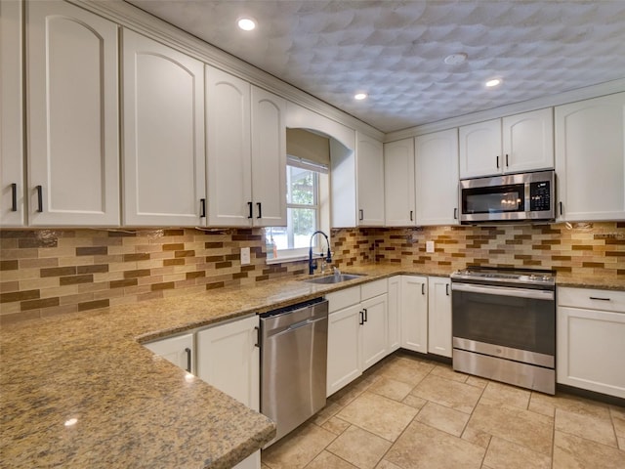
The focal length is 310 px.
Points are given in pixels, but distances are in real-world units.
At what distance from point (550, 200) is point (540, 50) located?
122 cm

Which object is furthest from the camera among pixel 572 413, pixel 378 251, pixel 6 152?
pixel 378 251

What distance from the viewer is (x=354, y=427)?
2.08 meters

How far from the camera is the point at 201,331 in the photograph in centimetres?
149

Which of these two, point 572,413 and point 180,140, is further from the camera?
point 572,413

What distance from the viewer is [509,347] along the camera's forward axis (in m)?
2.62

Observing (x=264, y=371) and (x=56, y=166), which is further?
(x=264, y=371)

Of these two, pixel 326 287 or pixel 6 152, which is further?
pixel 326 287

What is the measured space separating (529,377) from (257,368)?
223cm

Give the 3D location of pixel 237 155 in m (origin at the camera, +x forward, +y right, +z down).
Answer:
(2.02, -0.48, -0.51)

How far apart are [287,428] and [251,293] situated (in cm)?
85

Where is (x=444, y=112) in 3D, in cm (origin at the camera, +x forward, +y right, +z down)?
(299, 126, -116)

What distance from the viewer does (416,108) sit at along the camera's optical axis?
2.89 m

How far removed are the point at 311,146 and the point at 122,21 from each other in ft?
5.96

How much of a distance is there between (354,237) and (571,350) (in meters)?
2.15

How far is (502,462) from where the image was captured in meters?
1.75

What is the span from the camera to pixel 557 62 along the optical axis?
6.89 ft

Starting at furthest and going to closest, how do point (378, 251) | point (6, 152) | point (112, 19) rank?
1. point (378, 251)
2. point (112, 19)
3. point (6, 152)

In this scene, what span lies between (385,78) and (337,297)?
1650 mm

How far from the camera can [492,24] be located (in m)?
1.71

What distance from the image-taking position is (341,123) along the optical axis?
9.73 ft

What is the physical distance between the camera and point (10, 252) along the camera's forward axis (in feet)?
4.62

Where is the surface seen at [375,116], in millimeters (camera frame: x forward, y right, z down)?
(3088, 620, -1158)
